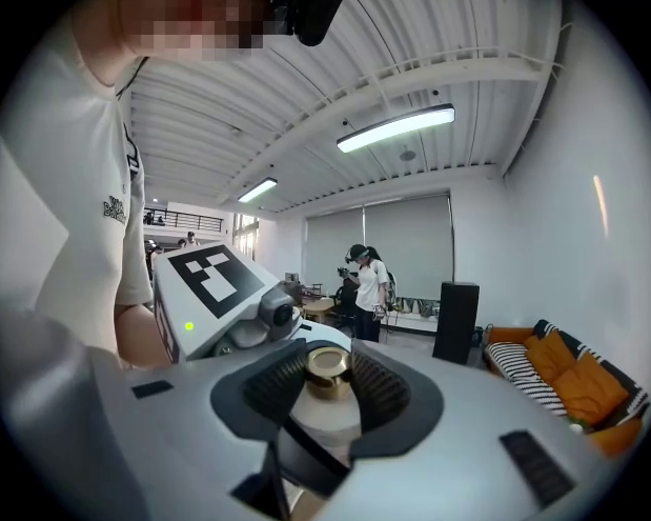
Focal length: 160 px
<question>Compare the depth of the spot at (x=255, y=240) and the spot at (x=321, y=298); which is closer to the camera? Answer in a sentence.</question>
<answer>Looking at the spot at (x=255, y=240) and the spot at (x=321, y=298), the camera sits closer to the spot at (x=321, y=298).</answer>
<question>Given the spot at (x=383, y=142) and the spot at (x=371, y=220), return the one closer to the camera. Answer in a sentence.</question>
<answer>Weighing the spot at (x=383, y=142) against the spot at (x=371, y=220) for camera distance, the nearer is the spot at (x=383, y=142).</answer>
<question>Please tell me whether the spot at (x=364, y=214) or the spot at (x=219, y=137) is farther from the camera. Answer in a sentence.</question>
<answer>Looking at the spot at (x=364, y=214) and the spot at (x=219, y=137), the one further back is the spot at (x=364, y=214).</answer>
